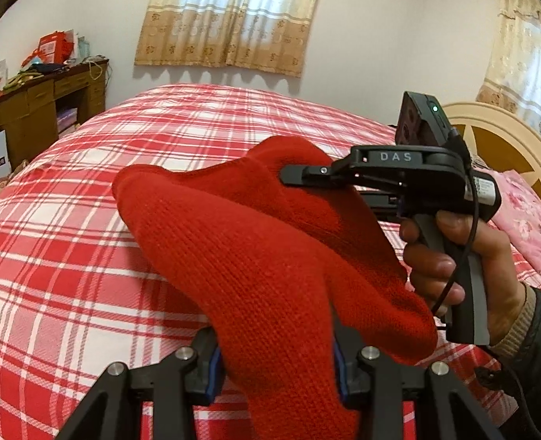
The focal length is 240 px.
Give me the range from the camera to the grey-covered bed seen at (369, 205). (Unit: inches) Not found
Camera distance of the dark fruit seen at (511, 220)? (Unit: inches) No dark fruit in view
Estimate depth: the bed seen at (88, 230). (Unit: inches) 9 inches
